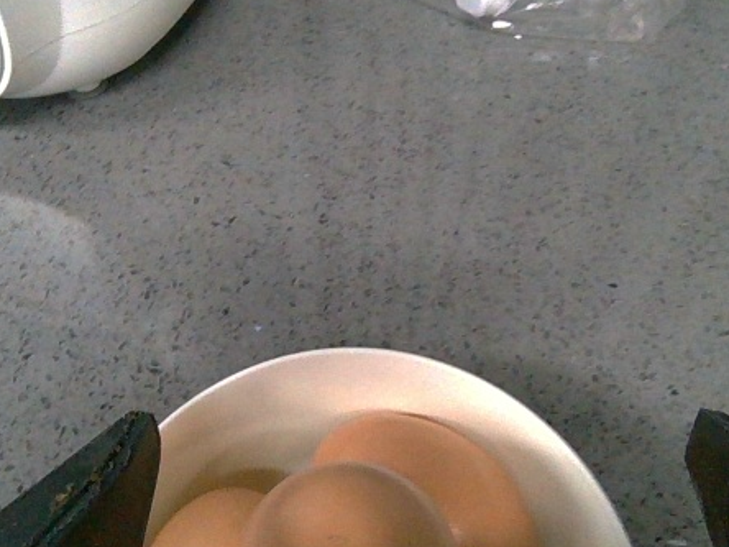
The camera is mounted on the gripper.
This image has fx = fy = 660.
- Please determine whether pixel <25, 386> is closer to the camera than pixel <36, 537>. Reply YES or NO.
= NO
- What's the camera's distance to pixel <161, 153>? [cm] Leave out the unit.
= 27.4
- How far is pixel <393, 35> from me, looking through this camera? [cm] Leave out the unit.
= 32.7
